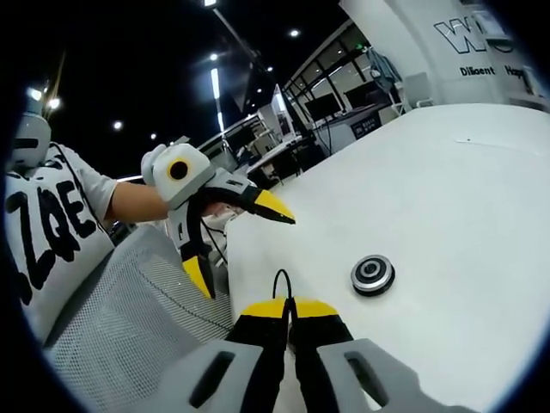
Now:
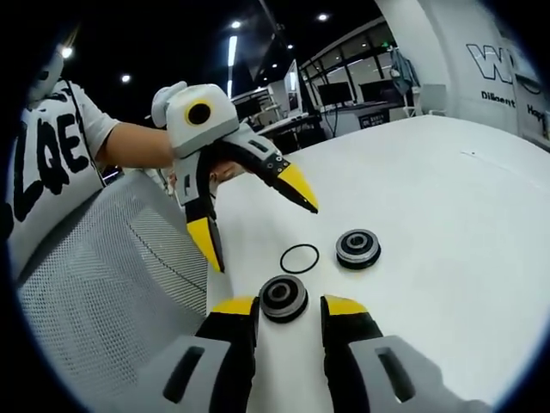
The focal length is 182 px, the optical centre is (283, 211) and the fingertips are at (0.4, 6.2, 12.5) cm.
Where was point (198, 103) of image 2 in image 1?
[176, 162]
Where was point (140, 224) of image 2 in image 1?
[158, 277]
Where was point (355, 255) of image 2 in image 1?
[370, 283]
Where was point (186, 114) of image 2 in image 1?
[169, 172]
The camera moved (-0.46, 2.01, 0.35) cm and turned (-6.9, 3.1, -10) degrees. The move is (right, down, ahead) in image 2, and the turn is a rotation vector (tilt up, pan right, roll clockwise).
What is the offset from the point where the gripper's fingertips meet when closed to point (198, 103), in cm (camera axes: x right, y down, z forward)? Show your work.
In image 1: (176, 162)
Lens distortion: too large to triangulate
Depth by eye ≈ 13.2 cm
Right of the camera ≈ -7.9 cm
Down from the camera ≈ -9.9 cm
Offset = (right, down, depth) - fingertips = (-7.9, -9.9, 13.2) - (0.4, 6.2, 12.5) = (-8.3, -16.1, 0.7) cm
Would the fingertips close on that exact spot? no
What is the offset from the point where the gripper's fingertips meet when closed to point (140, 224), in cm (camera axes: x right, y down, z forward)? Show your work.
In image 1: (158, 277)
Lens distortion: too large to triangulate
Depth by eye ≈ 19.2 cm
Right of the camera ≈ -19.6 cm
Down from the camera ≈ 1.8 cm
Offset = (right, down, depth) - fingertips = (-19.6, 1.8, 19.2) - (0.4, 6.2, 12.5) = (-20.0, -4.4, 6.7) cm
Would the fingertips close on that exact spot? no
